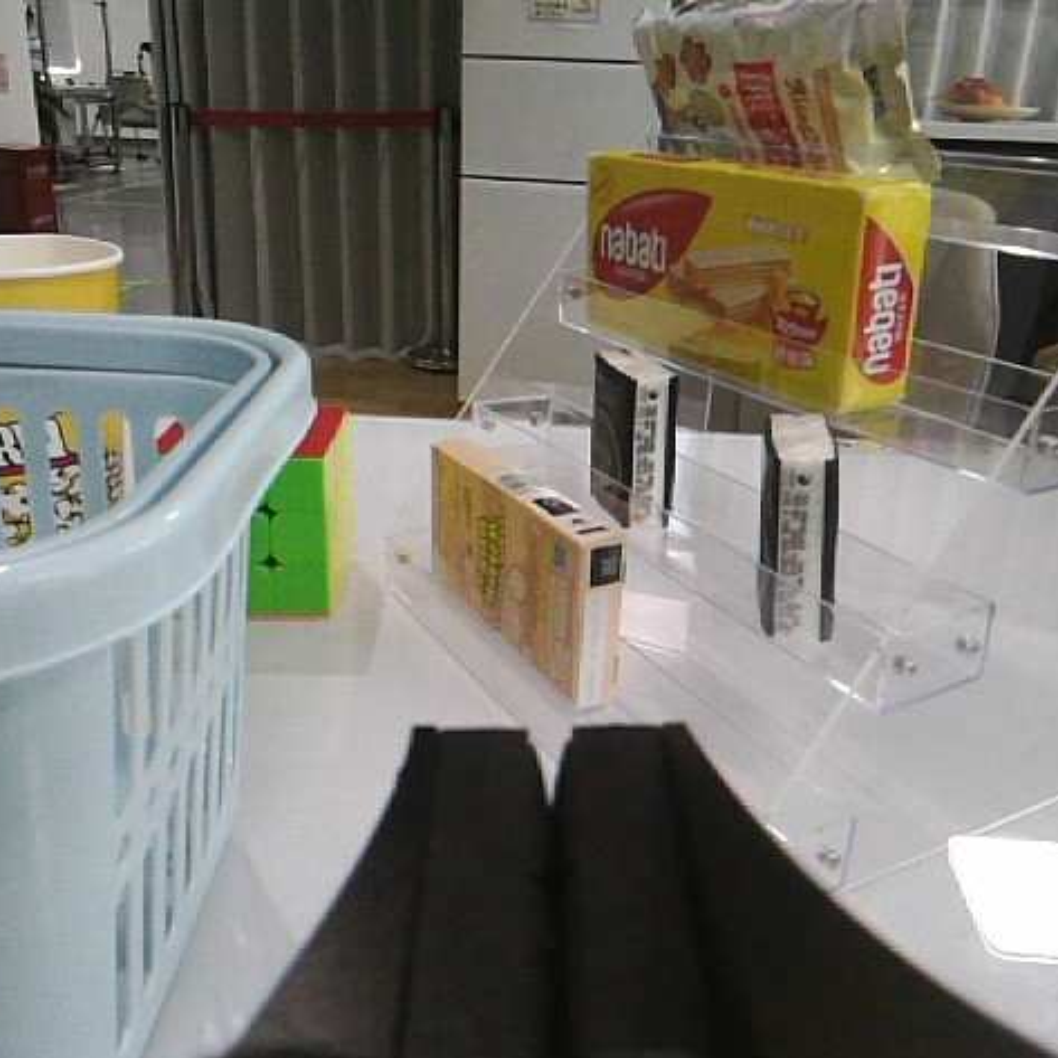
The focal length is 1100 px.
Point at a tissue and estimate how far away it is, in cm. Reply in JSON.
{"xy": [631, 437], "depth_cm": 49.8}
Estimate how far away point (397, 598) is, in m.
0.608
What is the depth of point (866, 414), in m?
0.452
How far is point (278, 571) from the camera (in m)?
0.568
